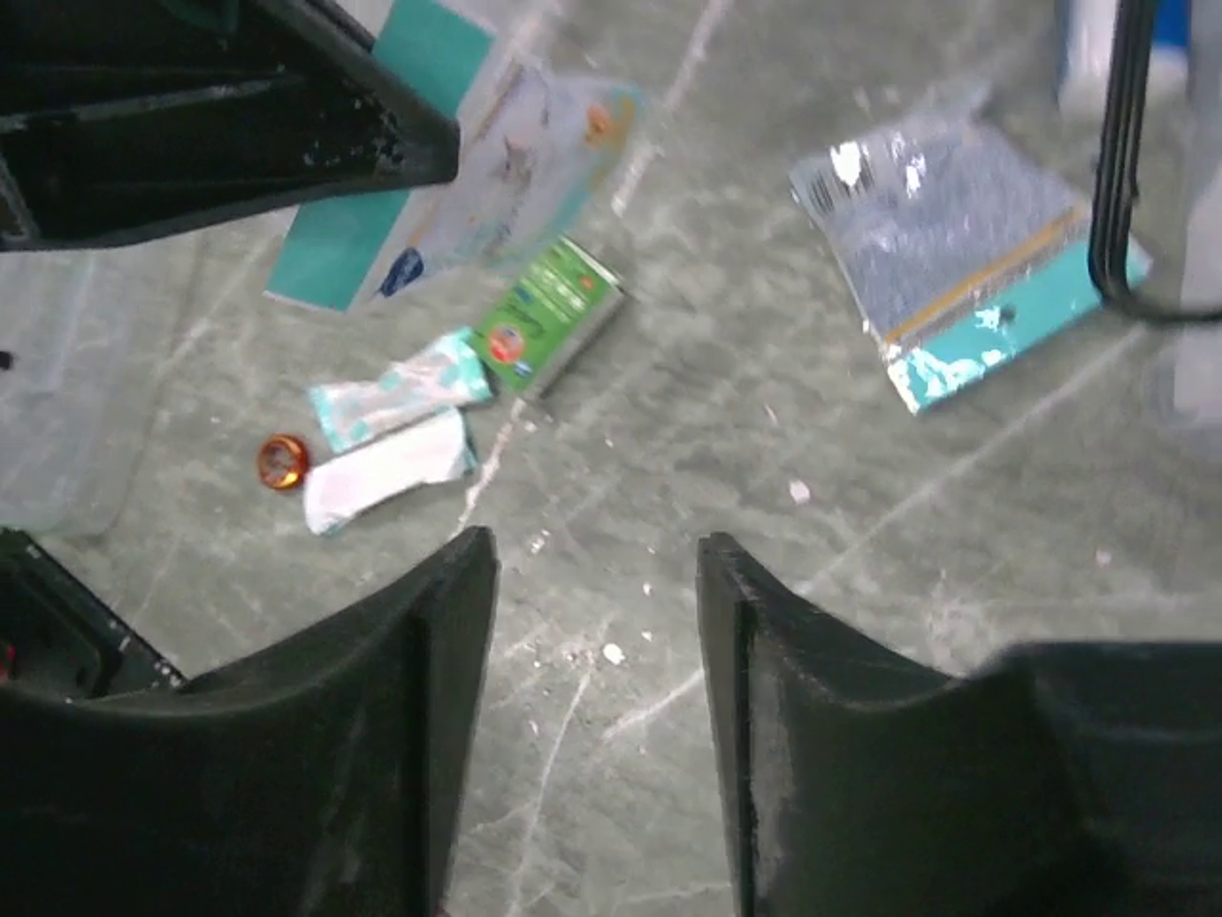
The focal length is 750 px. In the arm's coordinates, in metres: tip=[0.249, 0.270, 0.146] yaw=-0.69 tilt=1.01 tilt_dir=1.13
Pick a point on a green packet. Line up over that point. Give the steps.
Green packet: pixel (566, 297)
Spot straight below the gripper: (751, 527)
Error right in the picture ≈ -0.066 m
Error up in the picture ≈ 0.086 m
Picture right, in the arm's axes = (cos(yaw), sin(yaw)) = (cos(-0.69), sin(-0.69)) = (0.771, -0.637)
Picture up, in the arm's axes = (-sin(yaw), cos(yaw)) = (0.637, 0.771)
Move = error right × picture right + error up × picture up = -0.066 × (0.771, -0.637) + 0.086 × (0.637, 0.771) = (0.004, 0.108) m
Target = tip + move = (0.249, 0.270) + (0.004, 0.108) = (0.253, 0.378) m
Distance to move = √(0.004² + 0.108²) = 0.108 m
Lined up before moving (within 0.02 m)? 0.108 ≥ 0.02, so no
